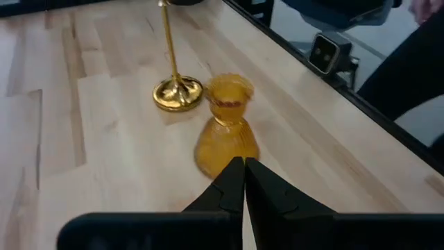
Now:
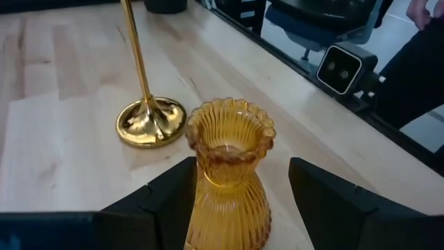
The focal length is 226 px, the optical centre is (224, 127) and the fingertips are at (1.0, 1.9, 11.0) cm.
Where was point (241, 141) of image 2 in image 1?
[236, 97]
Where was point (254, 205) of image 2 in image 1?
[245, 141]
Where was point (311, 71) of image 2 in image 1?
[305, 55]
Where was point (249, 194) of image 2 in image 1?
[242, 133]
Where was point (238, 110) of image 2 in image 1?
[234, 80]
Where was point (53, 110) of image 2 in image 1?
[108, 85]
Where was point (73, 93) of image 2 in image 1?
[120, 73]
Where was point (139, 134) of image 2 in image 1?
[170, 101]
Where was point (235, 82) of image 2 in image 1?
[241, 64]
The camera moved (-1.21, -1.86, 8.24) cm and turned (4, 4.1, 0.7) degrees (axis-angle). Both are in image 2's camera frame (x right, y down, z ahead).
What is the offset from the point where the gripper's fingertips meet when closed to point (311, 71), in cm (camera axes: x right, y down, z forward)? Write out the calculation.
Match in image 1: (305, 55)
Lens distortion: small
With the camera's turn undone = (305, 55) rotated by (-4, -4.1, -0.7) degrees = (285, 73)
Disparity in x = 285 − 311 = -26 px
Pixels from centre = 285 − 224 = 61 px
Depth = (focal length × move right − pixels from centre × move ahead) / disparity = (226 × (-1.21) − 61 × 8.24) / (-26) = (-273.46 − 502.64) / (-26) = -776.1 / (-26) = 29.9 cm
Right of the camera ≈ 11.7 cm
Down from the camera ≈ -7.3 cm
Offset = (right, down, depth) − fingertips = (11.7, -7.3, 29.9) − (1.0, 1.9, 11.0) = (10.7, -9.2, 18.9) cm
Between the fingers? no
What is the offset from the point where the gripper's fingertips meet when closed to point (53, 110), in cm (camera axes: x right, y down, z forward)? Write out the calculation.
Match in image 1: (108, 85)
Lens distortion: small
With the camera's turn undone = (108, 85) rotated by (-4, -4.1, -0.7) degrees = (88, 101)
Disparity in x = 88 − 53 = 35 px
Pixels from centre = 88 − 224 = -136 px
Depth = (focal length × move right − pixels from centre × move ahead) / disparity = (226 × (-1.21) − (-136) × 8.24) / 35 = (-273.46 − (-1120.64)) / 35 = 847.18 / 35 = 24.2 cm
Right of the camera ≈ -18.6 cm
Down from the camera ≈ -1.8 cm
Offset = (right, down, depth) − fingertips = (-18.6, -1.8, 24.2) − (1.0, 1.9, 11.0) = (-19.6, -3.7, 13.2) cm
Between the fingers? no
